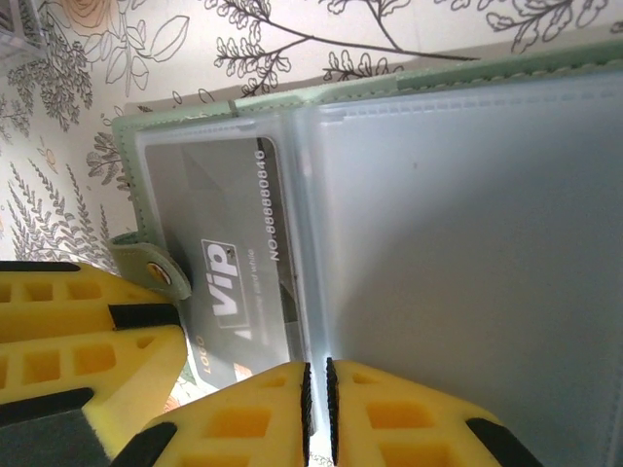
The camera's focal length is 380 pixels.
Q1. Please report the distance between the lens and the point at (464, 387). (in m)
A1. 0.081 m

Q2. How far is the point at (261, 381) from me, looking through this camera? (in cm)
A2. 7.8 cm

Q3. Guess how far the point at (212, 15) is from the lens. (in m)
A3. 0.095 m

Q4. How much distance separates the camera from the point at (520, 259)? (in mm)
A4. 66 mm

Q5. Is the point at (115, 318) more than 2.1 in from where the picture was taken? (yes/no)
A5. yes

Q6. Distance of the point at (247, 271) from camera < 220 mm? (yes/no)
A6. yes

